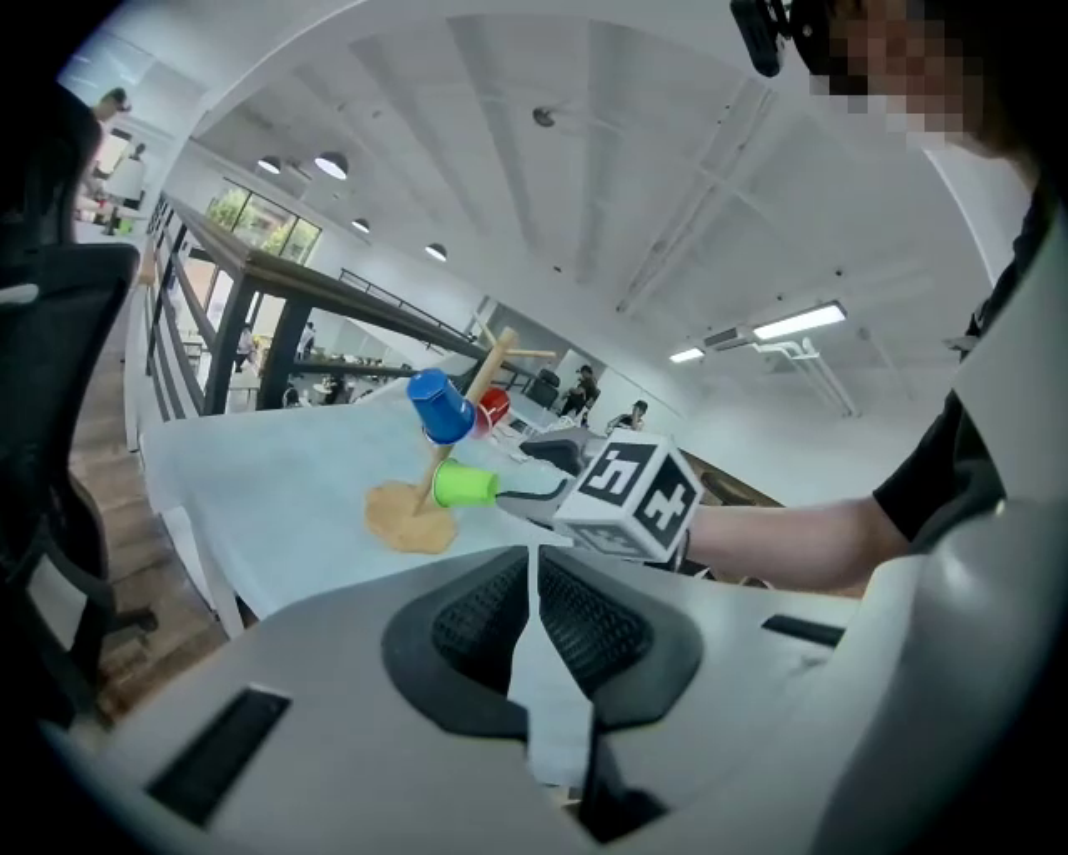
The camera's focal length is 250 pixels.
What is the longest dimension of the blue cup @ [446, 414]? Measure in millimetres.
93 millimetres

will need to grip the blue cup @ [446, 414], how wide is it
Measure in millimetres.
52 millimetres

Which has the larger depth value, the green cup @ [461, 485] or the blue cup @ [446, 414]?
the green cup

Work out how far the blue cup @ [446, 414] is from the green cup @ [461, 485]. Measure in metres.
0.111 metres

